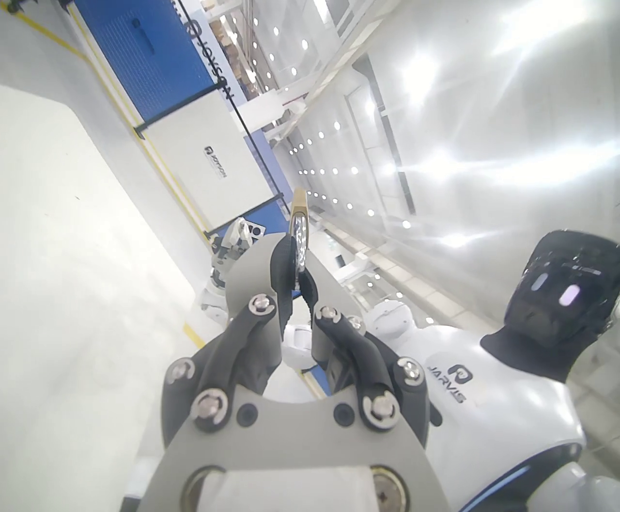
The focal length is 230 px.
From the look of it, the surface at (161, 176) is 2.61 meters from the camera.
From where the picture was taken, the surface at (523, 287) is about 0.43 meters away.
Along the camera's viewing axis, the surface at (533, 86) is 3.65 meters out.
Seen from the camera, the surface at (434, 453) lies at a depth of 0.33 meters.
Checking the surface at (77, 210) against the surface at (527, 122), the farther from the camera turns out to be the surface at (527, 122).
The surface at (228, 163) has a depth from the camera of 2.86 meters.
